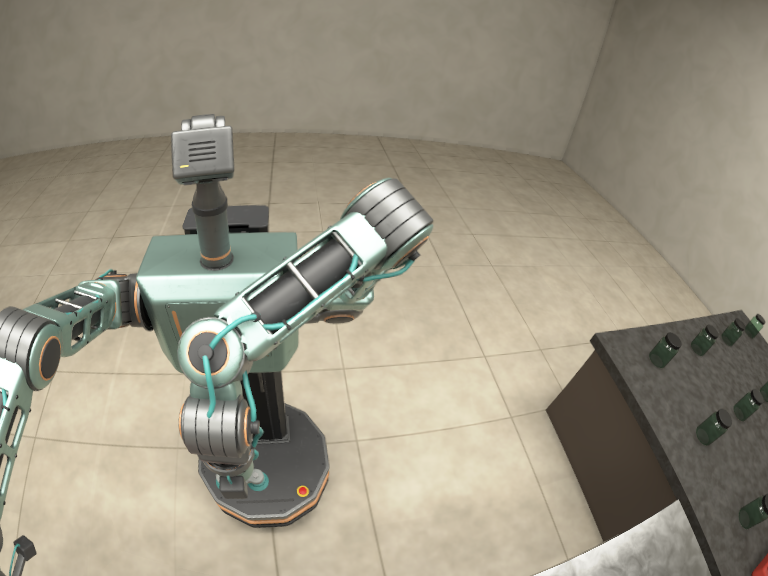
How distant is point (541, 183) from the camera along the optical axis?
4.76 metres

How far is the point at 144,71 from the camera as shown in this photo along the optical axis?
3585mm

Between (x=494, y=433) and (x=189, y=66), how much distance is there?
486.5cm

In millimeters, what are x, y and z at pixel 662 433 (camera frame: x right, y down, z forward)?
(1190, 622, 1281)

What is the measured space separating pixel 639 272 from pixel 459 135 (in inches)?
120.93

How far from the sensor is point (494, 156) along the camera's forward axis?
5.17 m

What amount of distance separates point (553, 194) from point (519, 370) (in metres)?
3.10

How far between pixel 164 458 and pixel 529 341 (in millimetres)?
2342

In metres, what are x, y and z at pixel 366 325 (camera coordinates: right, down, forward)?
(-0.110, 0.236, 2.431)

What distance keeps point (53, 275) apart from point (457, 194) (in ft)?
12.72

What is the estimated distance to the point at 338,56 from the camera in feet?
13.46

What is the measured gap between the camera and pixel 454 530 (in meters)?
1.54

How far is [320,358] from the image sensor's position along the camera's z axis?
2.18 m

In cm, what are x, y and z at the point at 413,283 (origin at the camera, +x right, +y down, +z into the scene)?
(21.3, -3.3, 280.5)

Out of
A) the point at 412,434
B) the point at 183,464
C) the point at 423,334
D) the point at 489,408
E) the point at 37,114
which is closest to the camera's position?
the point at 183,464

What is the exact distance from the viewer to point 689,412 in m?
1.38

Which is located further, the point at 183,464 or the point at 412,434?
the point at 412,434

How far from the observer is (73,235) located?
2589 millimetres

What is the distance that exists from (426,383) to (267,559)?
4.196 feet

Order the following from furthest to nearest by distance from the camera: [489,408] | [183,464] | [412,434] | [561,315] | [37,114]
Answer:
[37,114] > [561,315] > [489,408] > [412,434] > [183,464]

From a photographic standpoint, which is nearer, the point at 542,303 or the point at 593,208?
the point at 542,303

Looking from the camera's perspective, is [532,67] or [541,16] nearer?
[541,16]

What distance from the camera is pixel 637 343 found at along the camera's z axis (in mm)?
1681
